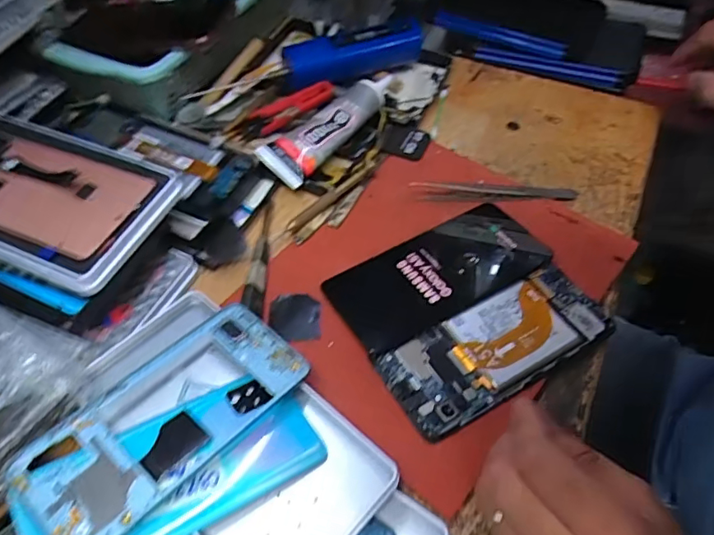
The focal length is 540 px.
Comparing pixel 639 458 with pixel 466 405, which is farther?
pixel 639 458

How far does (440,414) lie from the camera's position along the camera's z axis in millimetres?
327

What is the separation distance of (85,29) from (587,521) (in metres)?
0.57

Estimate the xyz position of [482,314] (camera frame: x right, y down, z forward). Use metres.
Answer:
(0.084, 0.032, 0.369)

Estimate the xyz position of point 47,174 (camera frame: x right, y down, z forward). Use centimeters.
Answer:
(-20.9, -6.2, 35.4)

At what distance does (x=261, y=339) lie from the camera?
33.2cm

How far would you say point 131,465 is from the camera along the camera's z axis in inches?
10.66

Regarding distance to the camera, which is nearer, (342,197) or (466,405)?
(466,405)

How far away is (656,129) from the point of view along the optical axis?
1.593ft

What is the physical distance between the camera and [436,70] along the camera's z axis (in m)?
0.53

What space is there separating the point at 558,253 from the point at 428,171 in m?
0.12

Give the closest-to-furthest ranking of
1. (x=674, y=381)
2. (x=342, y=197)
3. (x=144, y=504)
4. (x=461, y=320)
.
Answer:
(x=144, y=504)
(x=461, y=320)
(x=342, y=197)
(x=674, y=381)

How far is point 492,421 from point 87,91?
0.43m

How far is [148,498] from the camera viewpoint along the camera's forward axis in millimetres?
262

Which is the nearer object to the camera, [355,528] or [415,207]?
[355,528]

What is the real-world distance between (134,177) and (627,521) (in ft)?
1.10

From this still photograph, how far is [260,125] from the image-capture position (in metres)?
0.46

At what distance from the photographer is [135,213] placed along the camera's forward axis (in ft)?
1.10

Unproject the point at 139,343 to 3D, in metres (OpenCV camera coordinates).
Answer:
(-0.141, 0.049, 0.339)

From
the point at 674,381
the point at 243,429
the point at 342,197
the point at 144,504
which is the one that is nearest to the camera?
the point at 144,504

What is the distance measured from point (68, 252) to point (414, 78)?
35.4 centimetres

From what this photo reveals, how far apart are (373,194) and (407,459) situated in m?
0.21

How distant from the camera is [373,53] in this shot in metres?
0.50
